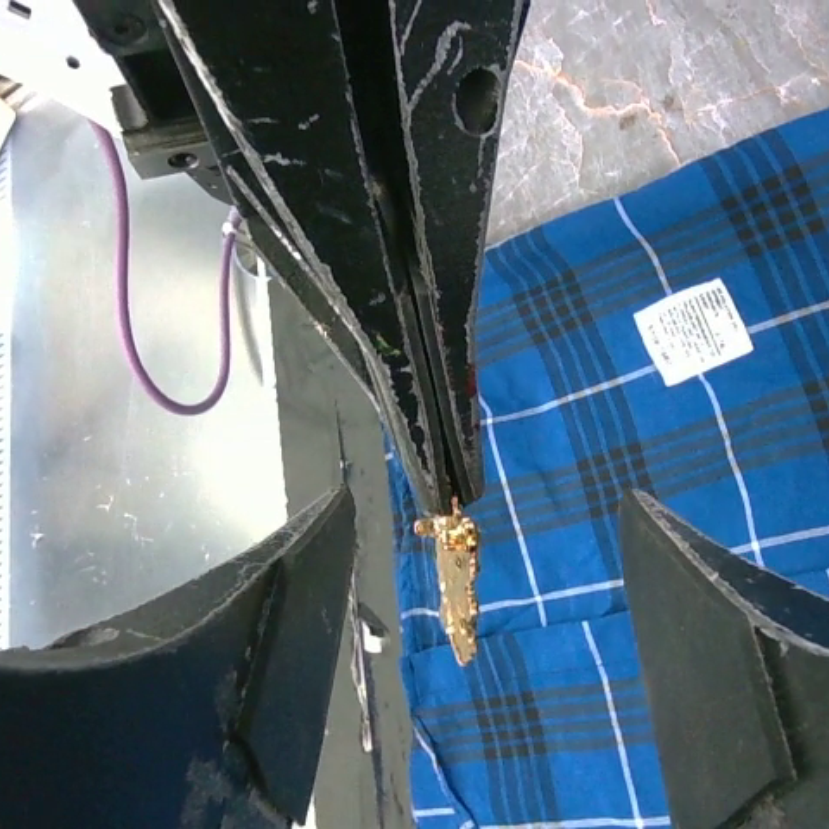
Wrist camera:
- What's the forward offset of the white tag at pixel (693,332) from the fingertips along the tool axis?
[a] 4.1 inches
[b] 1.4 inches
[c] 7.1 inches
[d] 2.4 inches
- c
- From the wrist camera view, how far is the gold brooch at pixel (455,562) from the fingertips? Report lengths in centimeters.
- 2.0 centimeters.
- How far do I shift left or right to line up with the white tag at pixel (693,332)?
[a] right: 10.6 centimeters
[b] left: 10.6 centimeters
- a
